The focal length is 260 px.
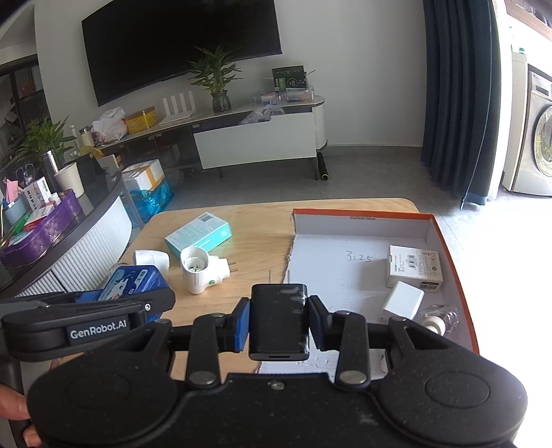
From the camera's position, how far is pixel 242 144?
1.18 metres

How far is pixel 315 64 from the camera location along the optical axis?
1.24 meters

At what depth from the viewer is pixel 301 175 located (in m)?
1.46

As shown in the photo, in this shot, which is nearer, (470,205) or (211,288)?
(211,288)

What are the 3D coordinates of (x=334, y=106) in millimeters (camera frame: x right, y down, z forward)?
(350, -846, 1423)

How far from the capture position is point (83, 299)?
165 mm

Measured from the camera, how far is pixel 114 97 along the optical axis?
1.34 meters

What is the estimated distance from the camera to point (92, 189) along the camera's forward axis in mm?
653

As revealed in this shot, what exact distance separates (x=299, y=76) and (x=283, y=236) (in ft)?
4.09

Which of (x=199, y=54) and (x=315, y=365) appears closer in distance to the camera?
(x=315, y=365)

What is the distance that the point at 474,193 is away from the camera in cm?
97.1

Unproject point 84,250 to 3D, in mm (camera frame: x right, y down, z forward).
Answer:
(-525, 21, 551)

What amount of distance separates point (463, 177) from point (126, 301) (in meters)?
1.38

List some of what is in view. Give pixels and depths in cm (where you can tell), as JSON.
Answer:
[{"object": "white cube adapter", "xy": [403, 300], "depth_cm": 26.4}, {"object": "white labelled box", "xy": [414, 267], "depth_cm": 29.7}, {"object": "black rectangular block", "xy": [278, 321], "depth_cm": 12.0}, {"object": "small clear bottle", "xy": [440, 319]}, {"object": "purple box", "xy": [41, 231]}, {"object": "orange-rimmed tray", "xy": [345, 275], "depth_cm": 34.0}]

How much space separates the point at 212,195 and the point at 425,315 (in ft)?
4.38

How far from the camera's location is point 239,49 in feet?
3.77

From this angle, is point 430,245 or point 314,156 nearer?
point 430,245

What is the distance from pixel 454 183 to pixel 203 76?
1444mm
